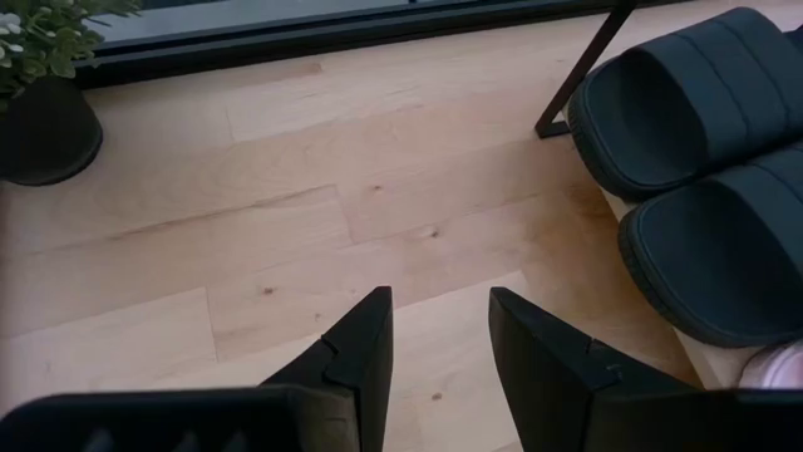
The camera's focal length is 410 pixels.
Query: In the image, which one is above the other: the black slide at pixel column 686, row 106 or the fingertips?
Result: the black slide at pixel column 686, row 106
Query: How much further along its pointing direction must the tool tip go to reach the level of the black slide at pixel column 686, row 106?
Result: 14 centimeters
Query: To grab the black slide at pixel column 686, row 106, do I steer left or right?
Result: right
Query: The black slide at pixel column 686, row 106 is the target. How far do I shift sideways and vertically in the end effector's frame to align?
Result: 15 centimeters to the right, 4 centimeters up
